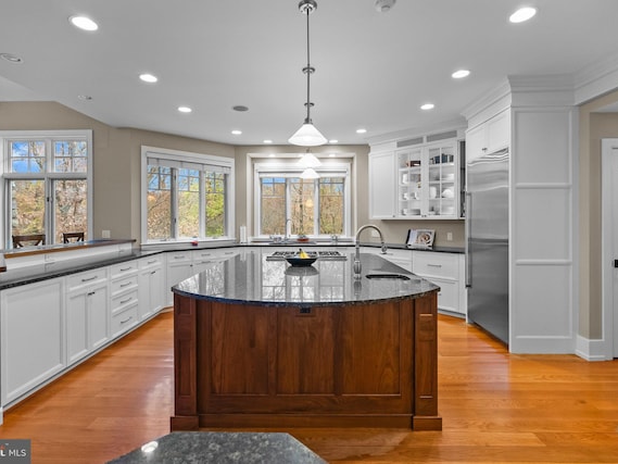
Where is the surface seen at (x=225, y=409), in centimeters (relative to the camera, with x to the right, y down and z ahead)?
(-53, 111, 212)

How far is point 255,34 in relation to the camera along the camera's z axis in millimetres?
2450

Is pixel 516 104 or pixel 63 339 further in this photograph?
pixel 516 104

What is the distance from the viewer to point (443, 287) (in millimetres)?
4613

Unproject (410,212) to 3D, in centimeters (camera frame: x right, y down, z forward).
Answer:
(159, -31, 536)

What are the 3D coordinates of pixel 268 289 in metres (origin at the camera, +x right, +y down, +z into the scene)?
(-0.23, 0.32, 1.89)

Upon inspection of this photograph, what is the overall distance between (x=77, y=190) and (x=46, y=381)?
11.0ft

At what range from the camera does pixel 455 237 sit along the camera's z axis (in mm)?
5025

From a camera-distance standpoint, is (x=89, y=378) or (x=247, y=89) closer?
(x=89, y=378)

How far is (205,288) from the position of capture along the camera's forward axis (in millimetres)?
1903

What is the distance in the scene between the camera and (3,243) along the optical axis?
4998 mm

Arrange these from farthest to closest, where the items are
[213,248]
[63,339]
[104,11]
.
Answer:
[213,248] > [63,339] > [104,11]

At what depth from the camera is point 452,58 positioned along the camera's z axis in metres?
2.87

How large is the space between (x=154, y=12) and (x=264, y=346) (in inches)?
89.3

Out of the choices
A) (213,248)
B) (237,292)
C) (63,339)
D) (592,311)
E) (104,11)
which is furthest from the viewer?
(213,248)

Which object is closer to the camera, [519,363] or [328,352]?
[328,352]

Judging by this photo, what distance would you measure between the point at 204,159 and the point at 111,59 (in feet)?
9.29

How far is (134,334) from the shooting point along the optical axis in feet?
12.8

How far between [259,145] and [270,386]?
4.68m

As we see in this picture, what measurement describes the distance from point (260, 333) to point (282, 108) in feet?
9.43

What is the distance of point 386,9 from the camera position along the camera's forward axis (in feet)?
7.01

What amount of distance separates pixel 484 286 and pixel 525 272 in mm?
536

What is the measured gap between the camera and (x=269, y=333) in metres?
2.11
